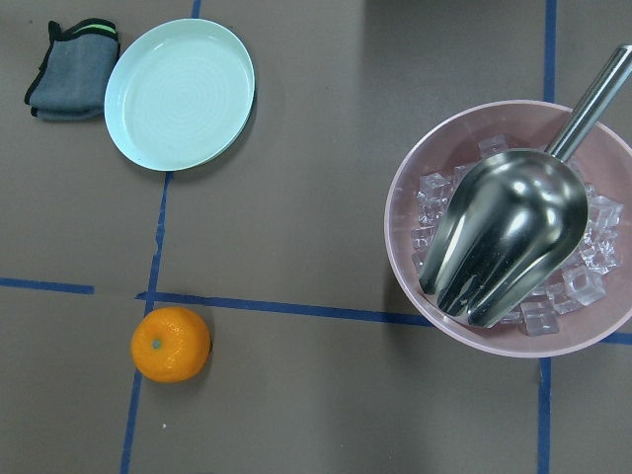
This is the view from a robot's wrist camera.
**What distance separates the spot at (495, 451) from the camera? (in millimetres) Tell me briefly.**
408 millimetres or so.

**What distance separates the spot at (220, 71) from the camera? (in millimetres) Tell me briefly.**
531 millimetres or so.

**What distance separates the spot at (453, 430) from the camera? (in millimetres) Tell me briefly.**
418 millimetres or so.

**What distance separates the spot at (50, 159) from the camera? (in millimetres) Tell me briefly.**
564 millimetres or so.

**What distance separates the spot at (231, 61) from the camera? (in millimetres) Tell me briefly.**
530 millimetres or so.

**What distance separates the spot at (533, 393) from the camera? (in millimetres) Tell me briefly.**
410 millimetres or so.

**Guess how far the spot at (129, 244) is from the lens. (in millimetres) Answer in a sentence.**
It's roughly 521 millimetres from the lens.

